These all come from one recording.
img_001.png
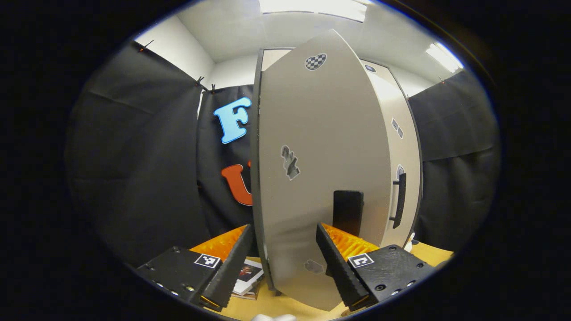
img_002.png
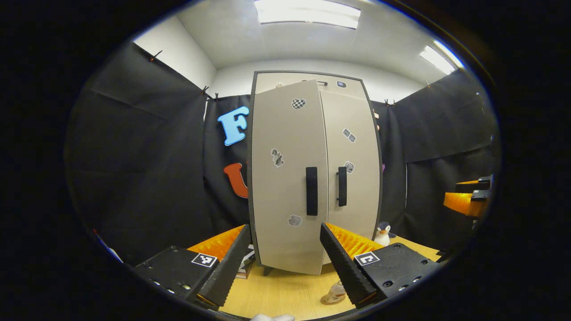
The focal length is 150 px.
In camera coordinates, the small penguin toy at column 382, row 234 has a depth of 55.7 cm.
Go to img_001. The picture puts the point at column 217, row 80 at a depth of 117.2 cm.
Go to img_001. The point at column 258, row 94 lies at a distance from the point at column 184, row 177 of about 67.1 cm.
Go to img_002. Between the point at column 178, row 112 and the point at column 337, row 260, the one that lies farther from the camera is the point at column 178, row 112.
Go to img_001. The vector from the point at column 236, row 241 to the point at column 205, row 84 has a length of 116.8 cm.
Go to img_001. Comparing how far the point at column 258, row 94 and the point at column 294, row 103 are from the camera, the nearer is the point at column 294, row 103.
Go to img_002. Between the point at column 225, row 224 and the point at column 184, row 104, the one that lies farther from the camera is the point at column 225, row 224.
